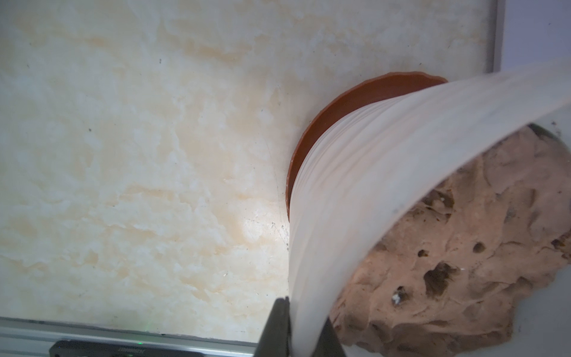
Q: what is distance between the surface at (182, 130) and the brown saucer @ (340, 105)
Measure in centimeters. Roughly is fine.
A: 16 centimeters
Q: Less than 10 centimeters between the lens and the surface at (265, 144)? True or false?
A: false
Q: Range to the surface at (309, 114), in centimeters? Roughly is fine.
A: 20 centimeters
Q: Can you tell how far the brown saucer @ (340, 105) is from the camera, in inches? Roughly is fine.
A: 8 inches
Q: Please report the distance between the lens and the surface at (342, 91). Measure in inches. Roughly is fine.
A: 8 inches
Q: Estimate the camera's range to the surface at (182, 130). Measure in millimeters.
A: 202 millimeters
